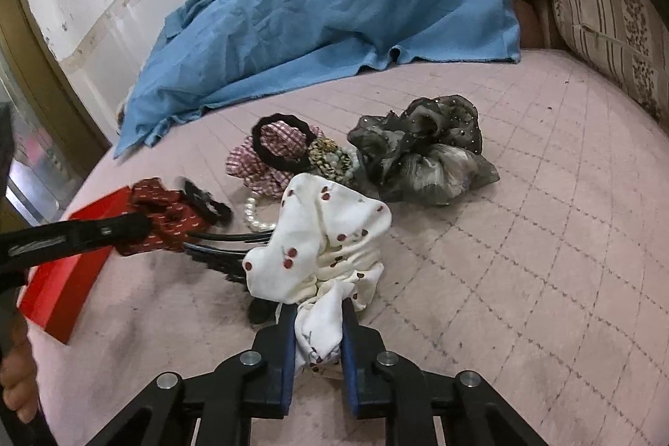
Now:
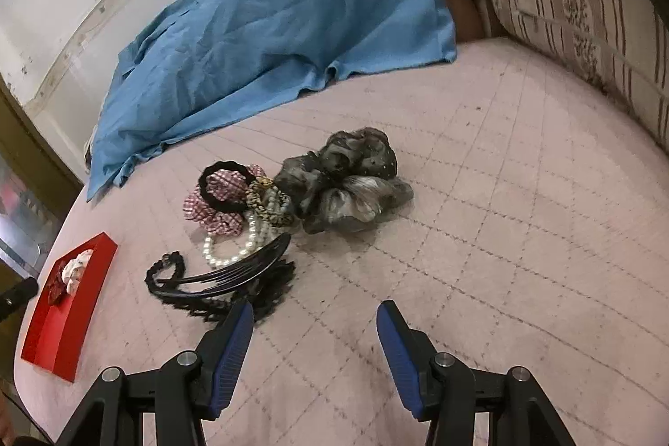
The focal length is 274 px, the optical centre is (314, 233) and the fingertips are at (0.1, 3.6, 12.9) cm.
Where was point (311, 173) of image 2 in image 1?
[394, 133]
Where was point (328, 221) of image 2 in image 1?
[412, 187]
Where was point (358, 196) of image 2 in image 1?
[445, 167]
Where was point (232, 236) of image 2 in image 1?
[281, 199]
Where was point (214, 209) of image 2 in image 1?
[264, 165]
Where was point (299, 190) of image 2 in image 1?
[379, 150]
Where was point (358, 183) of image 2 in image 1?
[447, 152]
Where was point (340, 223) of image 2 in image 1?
[427, 191]
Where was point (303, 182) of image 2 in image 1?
[386, 141]
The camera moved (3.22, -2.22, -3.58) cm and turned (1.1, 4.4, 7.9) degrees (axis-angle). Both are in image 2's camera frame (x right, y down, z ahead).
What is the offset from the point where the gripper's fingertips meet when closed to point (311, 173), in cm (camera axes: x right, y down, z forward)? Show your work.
Match in image 1: (394, 133)
Lens distortion: too large to triangulate
Estimated depth ≈ 20.5 cm
Right of the camera = (x − centre x) × depth / focal length = (311 − 314) × 20.5 / 274 = -0.2 cm
Down from the camera = (y − centre y) × depth / focal length = (173 − 233) × 20.5 / 274 = -4.5 cm
From the fingertips = (right, down, depth) − fingertips = (-0.2, -4.5, 20.5) − (0.1, 3.6, 12.9) = (-0.3, -8.1, 7.6) cm
Between the fingers? no
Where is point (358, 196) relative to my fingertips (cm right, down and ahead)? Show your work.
Match in image 1: (445, 167)
Lens distortion: too large to triangulate
Estimated depth ≈ 19.3 cm
Right of the camera = (x − centre x) × depth / focal length = (358 − 314) × 19.3 / 274 = 3.1 cm
Down from the camera = (y − centre y) × depth / focal length = (196 − 233) × 19.3 / 274 = -2.6 cm
From the fingertips = (right, down, depth) − fingertips = (3.1, -2.6, 19.3) − (0.1, 3.6, 12.9) = (3.0, -6.2, 6.4) cm
Between the fingers? no
